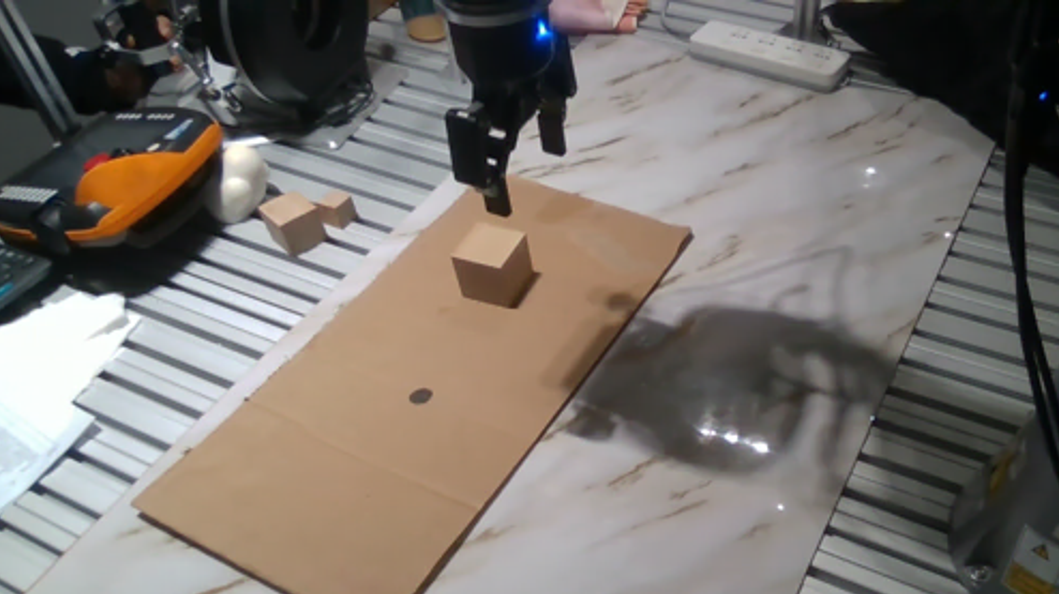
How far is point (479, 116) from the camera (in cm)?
72.3
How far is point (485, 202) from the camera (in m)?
0.795
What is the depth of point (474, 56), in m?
0.716
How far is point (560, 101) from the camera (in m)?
0.823
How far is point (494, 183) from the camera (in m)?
0.779
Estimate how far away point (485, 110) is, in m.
0.742
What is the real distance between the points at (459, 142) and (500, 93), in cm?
4.8
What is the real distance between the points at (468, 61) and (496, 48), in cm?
2.9
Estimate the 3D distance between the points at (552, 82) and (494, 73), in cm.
12.3
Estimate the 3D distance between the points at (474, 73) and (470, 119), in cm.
3.5
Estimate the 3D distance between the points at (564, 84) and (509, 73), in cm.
11.1
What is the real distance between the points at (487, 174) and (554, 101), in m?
0.096
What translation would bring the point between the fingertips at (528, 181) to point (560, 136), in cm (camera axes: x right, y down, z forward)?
2.7, -4.0, 0.7
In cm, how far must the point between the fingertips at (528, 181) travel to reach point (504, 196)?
5.2
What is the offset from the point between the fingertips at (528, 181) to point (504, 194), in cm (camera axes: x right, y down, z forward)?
-1.3, 2.0, -4.7
